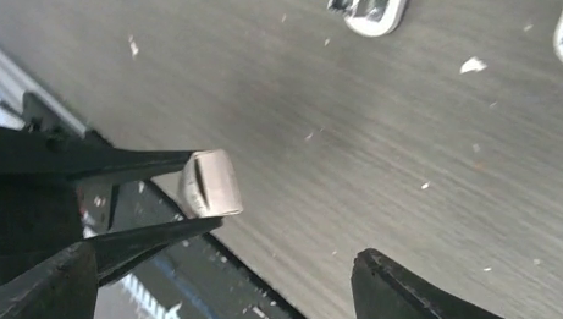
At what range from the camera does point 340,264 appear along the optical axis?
0.323 meters

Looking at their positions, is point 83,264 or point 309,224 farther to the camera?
point 309,224

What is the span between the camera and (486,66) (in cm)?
24.4

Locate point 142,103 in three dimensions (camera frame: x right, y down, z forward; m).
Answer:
(-0.117, -0.047, 0.437)

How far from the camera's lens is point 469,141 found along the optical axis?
25.5cm

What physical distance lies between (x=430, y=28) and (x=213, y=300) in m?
0.272

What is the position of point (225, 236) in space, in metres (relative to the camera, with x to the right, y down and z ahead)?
(-0.043, 0.058, 0.395)

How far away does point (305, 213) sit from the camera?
0.336 metres

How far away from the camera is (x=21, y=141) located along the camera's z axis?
0.708ft

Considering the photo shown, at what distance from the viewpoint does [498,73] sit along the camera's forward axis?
24.1cm

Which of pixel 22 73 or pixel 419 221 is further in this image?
pixel 22 73

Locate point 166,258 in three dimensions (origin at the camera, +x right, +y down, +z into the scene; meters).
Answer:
(-0.102, 0.088, 0.457)

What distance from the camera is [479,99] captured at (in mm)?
249

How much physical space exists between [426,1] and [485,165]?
8.1 cm

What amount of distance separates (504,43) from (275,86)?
138mm

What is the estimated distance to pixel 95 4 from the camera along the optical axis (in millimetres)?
456

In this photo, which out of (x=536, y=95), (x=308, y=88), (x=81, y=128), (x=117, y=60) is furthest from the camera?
(x=81, y=128)

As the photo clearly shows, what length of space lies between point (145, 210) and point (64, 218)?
0.718 ft

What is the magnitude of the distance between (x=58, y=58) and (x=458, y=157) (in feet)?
1.391

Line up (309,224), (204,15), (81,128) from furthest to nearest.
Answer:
(81,128) > (204,15) > (309,224)

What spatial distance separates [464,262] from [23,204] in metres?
0.212

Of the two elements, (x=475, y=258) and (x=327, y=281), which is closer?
(x=475, y=258)

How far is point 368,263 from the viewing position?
133 mm
